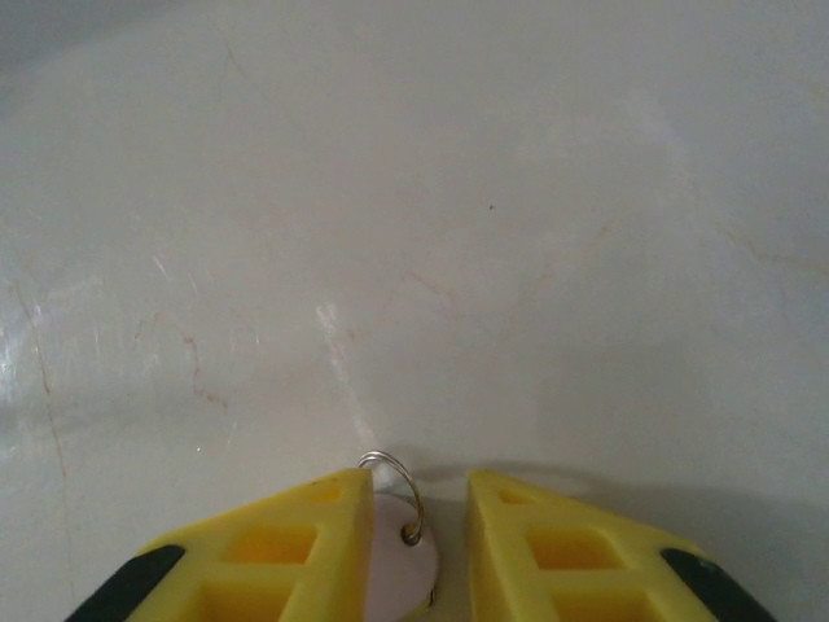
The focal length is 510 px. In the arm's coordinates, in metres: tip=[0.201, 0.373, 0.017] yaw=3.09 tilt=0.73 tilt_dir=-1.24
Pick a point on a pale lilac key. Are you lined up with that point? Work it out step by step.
Pale lilac key: pixel (399, 551)
Going straight down, the gripper lands at: (427, 489)
Gap right in the image ≈ -0.004 m
Gap up in the image ≈ -0.011 m
Image right, in the arm's axes = (cos(yaw), sin(yaw)) = (cos(3.09), sin(3.09)) = (-0.999, 0.052)
Image up, in the arm's axes = (-sin(yaw), cos(yaw)) = (-0.052, -0.999)
Move = gap right * image right + gap up * image up = -0.004 * (-0.999, 0.052) + (-0.011) * (-0.052, -0.999) = (0.005, 0.011) m
Goal = tip + move = (0.201, 0.373) + (0.005, 0.011) = (0.206, 0.384) m
Length of the move = sqrt(0.005^2 + 0.011^2) = 0.012 m
Lined up (within 0.02 m)? 0.012 < 0.02, so yes
